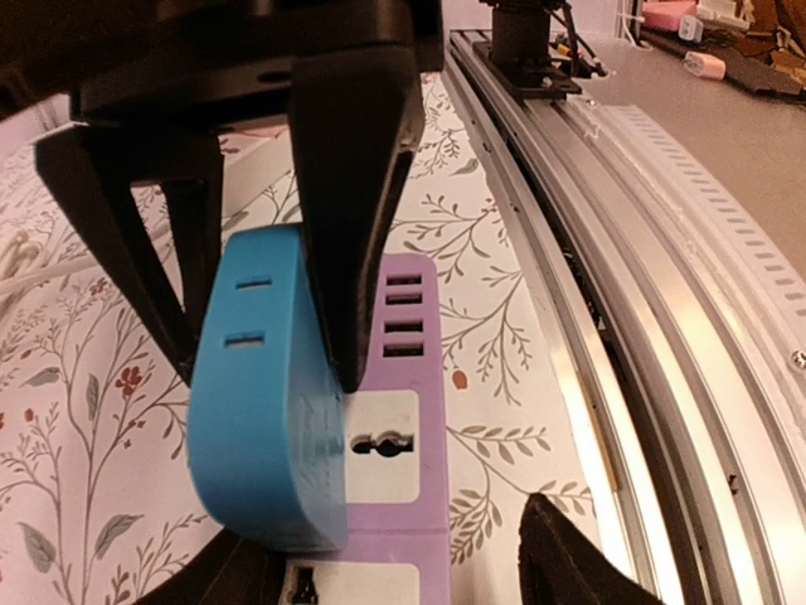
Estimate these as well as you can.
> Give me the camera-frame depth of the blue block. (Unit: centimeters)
roughly 5.7 centimetres
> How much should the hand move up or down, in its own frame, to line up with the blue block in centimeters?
up 4.8 centimetres
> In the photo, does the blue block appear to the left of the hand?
yes
